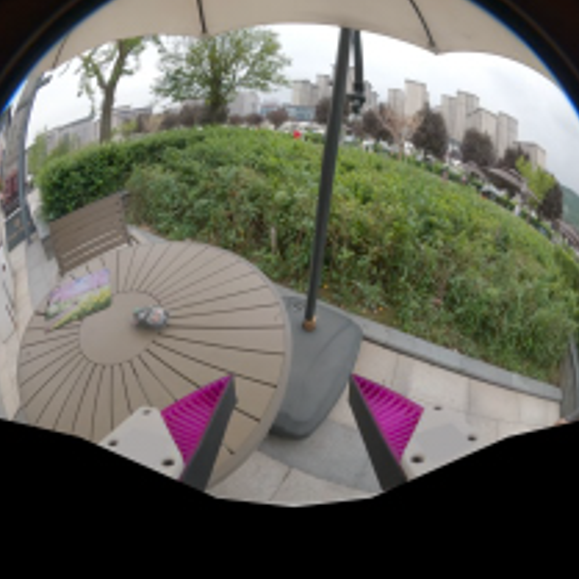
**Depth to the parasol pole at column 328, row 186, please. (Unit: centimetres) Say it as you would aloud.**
eighty-nine centimetres

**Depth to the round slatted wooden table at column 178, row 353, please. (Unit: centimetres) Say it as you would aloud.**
forty-five centimetres

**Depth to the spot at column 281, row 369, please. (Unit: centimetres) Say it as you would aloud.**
forty-six centimetres

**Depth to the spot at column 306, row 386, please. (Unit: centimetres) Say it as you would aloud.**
one hundred twenty-one centimetres

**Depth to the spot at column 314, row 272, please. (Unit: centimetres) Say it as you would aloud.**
one hundred sixteen centimetres

